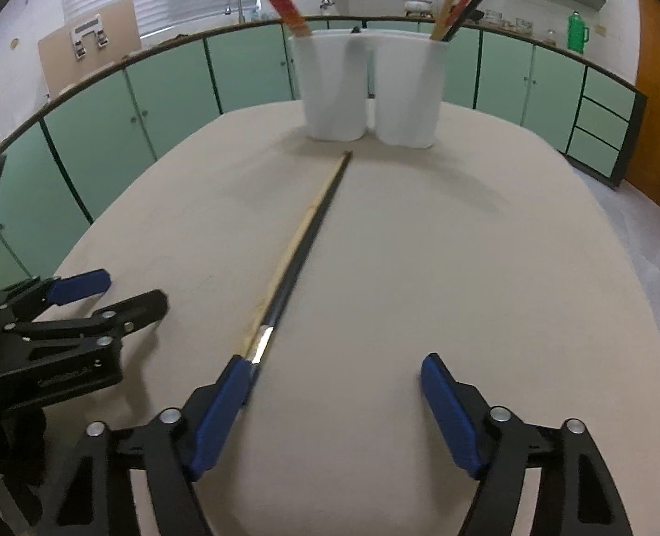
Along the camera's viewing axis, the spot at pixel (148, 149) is 1.110m out.
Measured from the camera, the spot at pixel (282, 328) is 0.140m away.
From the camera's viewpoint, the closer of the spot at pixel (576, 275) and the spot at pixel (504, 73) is the spot at pixel (576, 275).
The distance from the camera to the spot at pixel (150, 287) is 0.169m.
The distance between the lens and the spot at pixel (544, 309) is 0.130m.
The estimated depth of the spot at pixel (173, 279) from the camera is 0.172m.
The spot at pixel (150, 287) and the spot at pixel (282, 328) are 0.106m apart.
